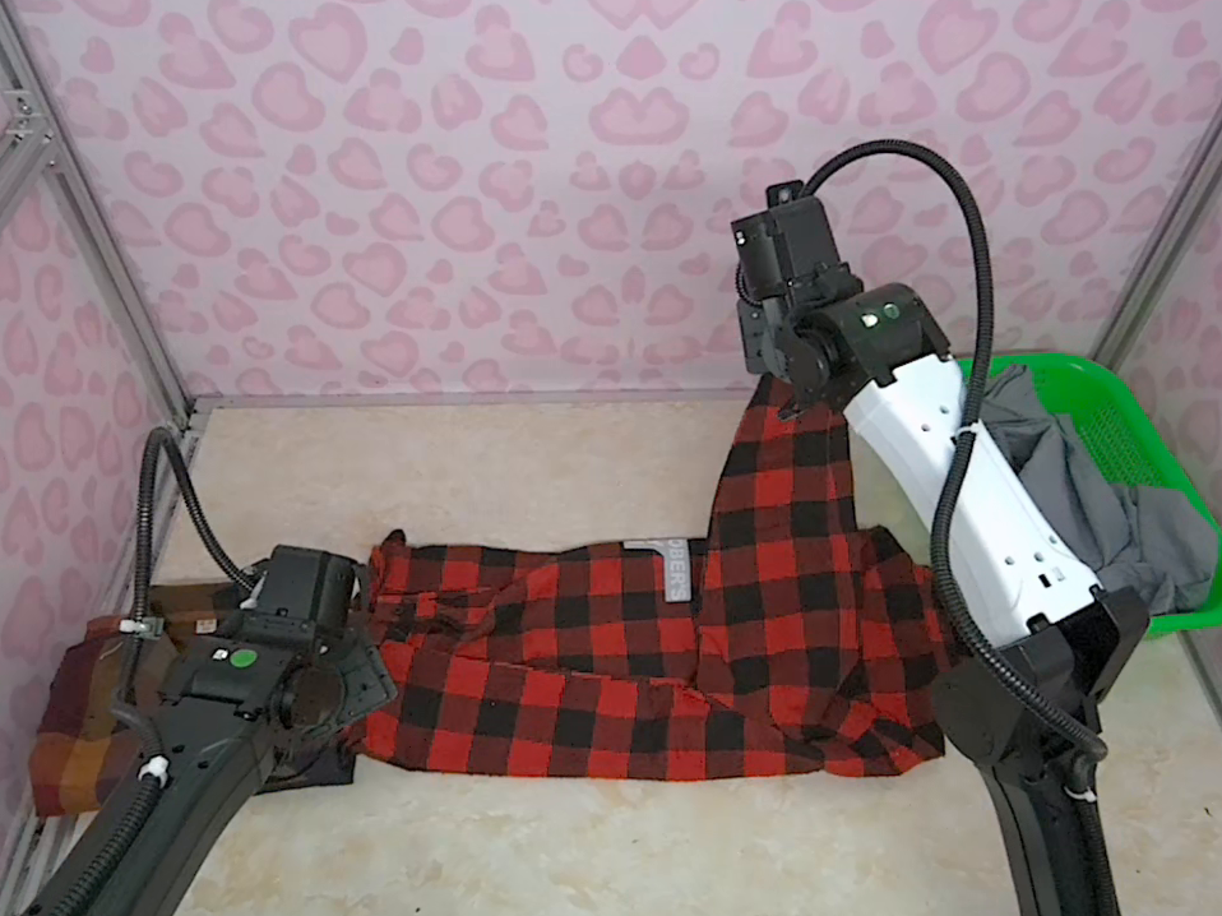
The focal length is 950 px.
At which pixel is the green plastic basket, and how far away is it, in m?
(1074, 389), 1.134 m
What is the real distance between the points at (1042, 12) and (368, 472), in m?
0.860
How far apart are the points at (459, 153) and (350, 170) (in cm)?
12.0
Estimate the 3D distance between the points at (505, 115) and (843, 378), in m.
0.533
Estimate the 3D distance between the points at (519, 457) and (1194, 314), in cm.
78.7
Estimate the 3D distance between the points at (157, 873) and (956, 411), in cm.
51.6
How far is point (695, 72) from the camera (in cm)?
94.9
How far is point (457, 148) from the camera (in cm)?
99.9
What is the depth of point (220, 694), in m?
0.556
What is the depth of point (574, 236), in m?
1.087
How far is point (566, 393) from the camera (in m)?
1.254
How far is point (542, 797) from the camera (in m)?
0.903
